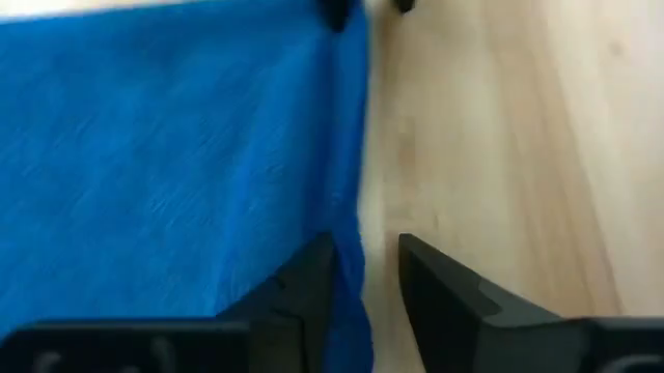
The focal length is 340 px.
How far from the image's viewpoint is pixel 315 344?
0.075m

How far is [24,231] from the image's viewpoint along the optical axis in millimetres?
121

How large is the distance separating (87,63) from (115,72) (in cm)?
1.2

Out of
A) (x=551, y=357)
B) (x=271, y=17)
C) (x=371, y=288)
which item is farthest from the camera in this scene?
(x=271, y=17)

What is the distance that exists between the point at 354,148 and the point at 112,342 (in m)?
0.092

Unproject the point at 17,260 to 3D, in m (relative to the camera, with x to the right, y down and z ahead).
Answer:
(-0.113, 0.025, 0.118)

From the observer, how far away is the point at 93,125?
0.127m

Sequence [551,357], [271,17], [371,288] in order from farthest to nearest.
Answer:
[271,17] > [371,288] > [551,357]

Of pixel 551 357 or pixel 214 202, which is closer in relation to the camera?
pixel 551 357

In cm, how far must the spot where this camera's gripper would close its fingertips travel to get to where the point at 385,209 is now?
1.4

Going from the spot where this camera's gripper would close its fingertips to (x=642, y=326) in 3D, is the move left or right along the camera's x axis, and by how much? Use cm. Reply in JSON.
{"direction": "right", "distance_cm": 2.2}

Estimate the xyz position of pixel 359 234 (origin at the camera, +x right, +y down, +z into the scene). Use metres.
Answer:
(0.008, 0.015, 0.110)

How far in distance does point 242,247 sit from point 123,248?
45mm

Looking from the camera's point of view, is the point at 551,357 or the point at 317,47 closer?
the point at 551,357

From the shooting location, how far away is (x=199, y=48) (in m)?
0.129

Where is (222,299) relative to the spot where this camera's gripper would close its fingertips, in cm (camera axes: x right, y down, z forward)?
(-4.7, 1.7, 0.1)

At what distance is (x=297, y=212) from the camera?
0.113m

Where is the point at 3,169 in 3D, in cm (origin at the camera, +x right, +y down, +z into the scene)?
(-12.4, -0.8, 12.5)

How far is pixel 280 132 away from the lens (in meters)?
0.117

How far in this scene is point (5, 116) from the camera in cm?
12.8

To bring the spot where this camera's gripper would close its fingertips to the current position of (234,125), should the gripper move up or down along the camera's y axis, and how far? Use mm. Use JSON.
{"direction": "up", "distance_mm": 42}

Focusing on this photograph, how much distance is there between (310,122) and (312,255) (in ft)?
0.167

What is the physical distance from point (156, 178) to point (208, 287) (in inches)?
1.75

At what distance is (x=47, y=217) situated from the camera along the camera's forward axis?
0.399 feet

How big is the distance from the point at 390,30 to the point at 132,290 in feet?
0.427

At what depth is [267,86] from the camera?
0.123 metres
